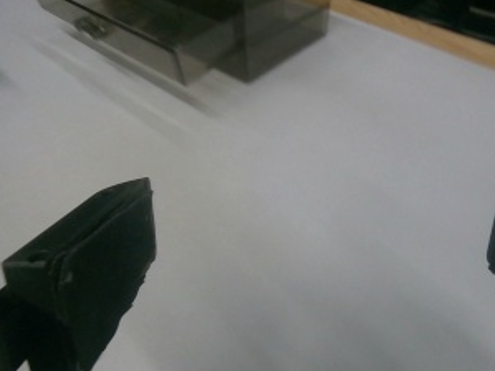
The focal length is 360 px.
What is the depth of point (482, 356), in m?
0.177
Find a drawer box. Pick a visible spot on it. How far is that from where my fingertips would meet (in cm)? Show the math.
Where the fingertips would meet: at (312, 194), depth ≈ 11.2 cm
Drawer box: at (201, 15), depth ≈ 32.5 cm
Forward = object depth - fingertip depth = 32.5 - 11.2 = 21.3 cm
Right of the fingertips ≈ -8.4 cm
Down from the fingertips ≈ -15.0 cm
Straight-line distance = √(forward² + right² + down²) = √(21.3² + (-8.4)² + (-15.0)²) = 27.4 cm
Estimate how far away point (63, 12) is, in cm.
34.6
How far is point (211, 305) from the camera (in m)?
0.194
